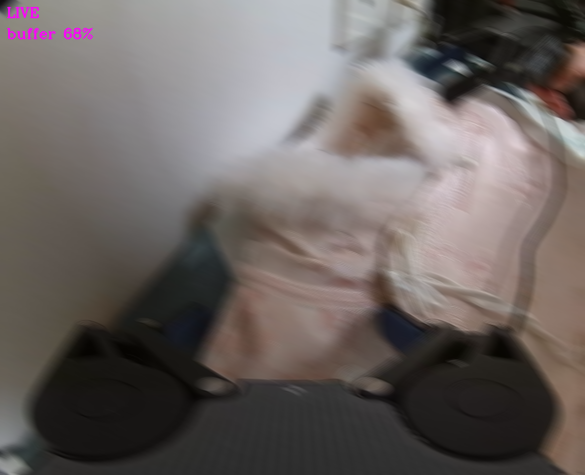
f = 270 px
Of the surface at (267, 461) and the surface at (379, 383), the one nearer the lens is the surface at (267, 461).
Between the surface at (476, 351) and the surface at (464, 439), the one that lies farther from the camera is the surface at (476, 351).
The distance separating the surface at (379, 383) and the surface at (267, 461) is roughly 3.6 centimetres.
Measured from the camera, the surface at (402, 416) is 5.0 centimetres away.
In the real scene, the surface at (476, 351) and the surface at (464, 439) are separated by 3.9 centimetres, point to point.
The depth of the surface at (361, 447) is 4.2 centimetres.
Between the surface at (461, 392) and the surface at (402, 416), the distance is 1.8 centimetres.
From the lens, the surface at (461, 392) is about 5.2 centimetres away.
